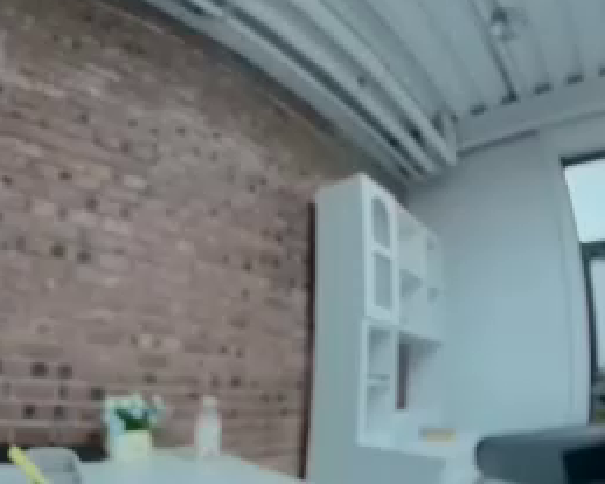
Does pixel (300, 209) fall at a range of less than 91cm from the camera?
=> No.
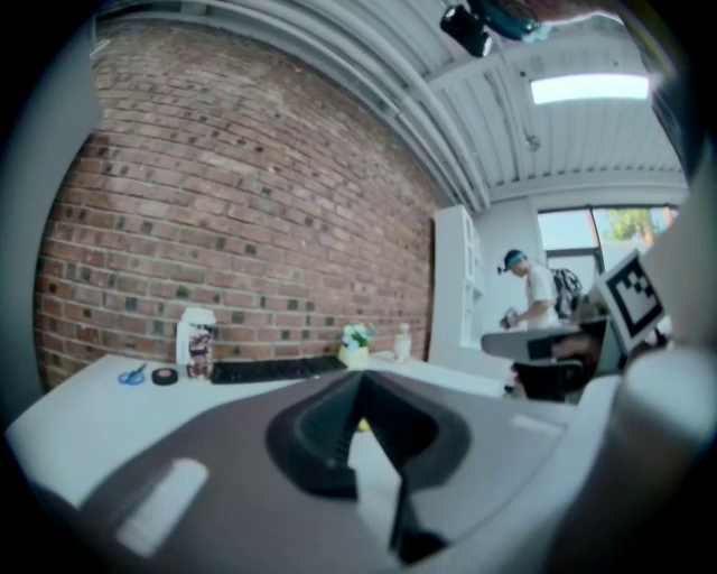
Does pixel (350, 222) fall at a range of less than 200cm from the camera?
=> Yes.
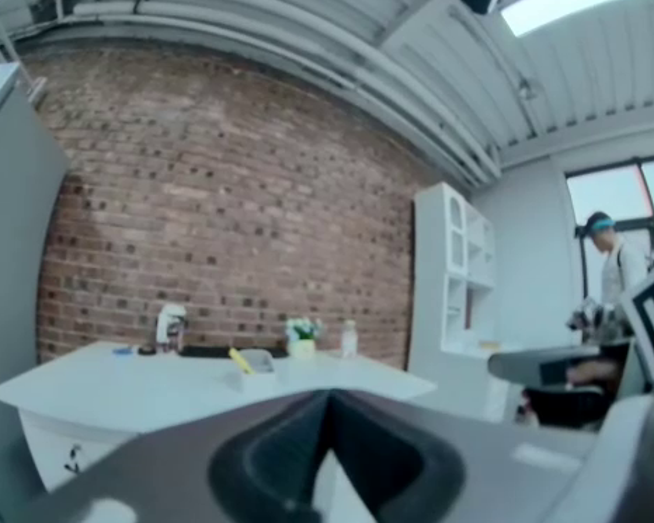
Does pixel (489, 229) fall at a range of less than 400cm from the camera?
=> Yes.
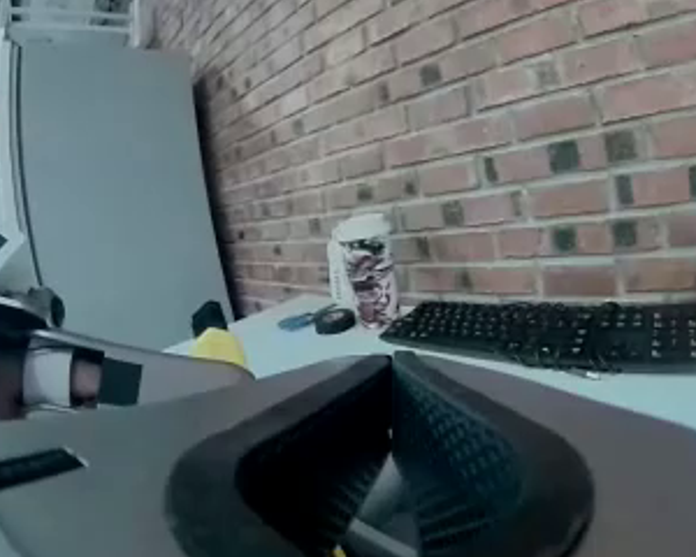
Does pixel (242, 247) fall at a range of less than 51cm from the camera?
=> No.
